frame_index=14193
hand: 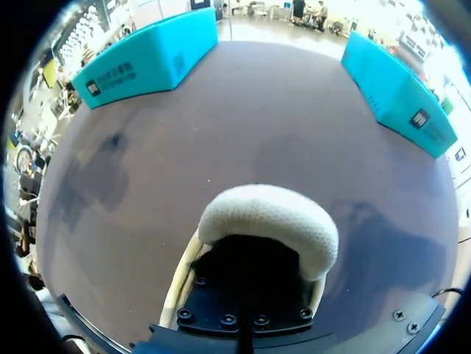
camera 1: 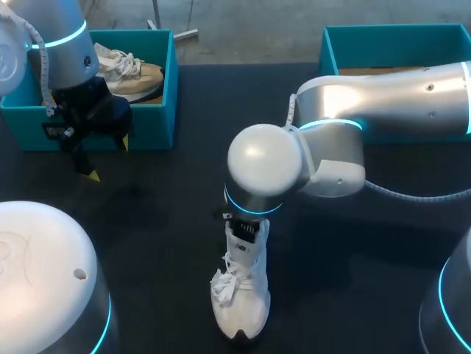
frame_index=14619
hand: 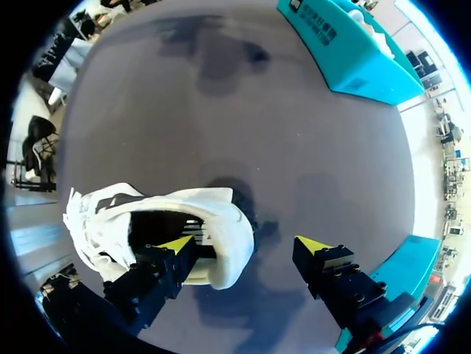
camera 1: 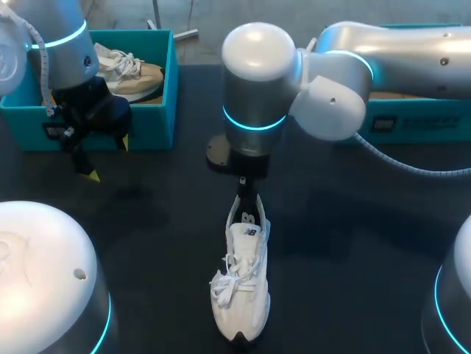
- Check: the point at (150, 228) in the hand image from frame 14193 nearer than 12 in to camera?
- yep
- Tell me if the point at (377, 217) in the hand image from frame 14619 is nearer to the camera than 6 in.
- nope
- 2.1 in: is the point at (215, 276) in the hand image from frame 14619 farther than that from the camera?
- yep
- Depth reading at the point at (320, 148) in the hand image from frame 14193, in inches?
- The distance from the camera to the point at (320, 148) in the hand image from frame 14193 comes out to 7.2 in.
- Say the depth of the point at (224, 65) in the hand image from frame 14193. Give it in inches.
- The point at (224, 65) in the hand image from frame 14193 appears at a camera distance of 10.6 in.
